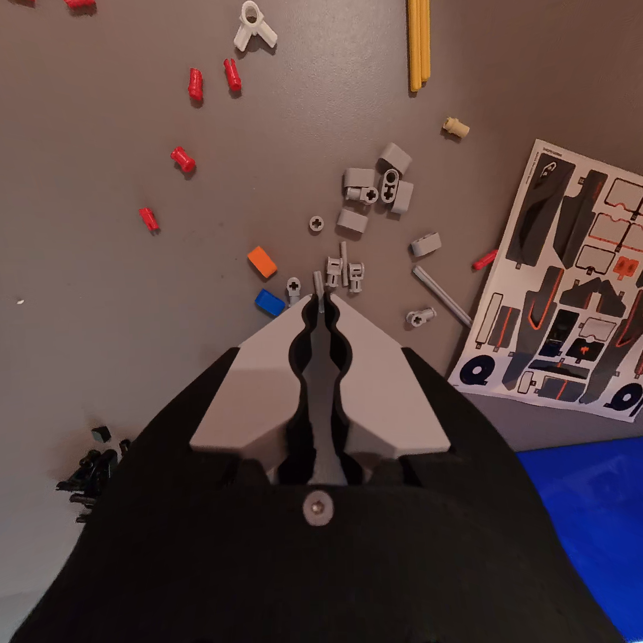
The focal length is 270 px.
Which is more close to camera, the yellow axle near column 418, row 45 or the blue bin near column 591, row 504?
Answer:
The yellow axle.
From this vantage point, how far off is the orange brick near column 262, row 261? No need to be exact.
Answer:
14 cm.
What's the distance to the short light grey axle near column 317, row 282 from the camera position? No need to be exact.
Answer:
15 cm.
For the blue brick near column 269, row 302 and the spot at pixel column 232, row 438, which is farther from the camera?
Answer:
The blue brick near column 269, row 302.
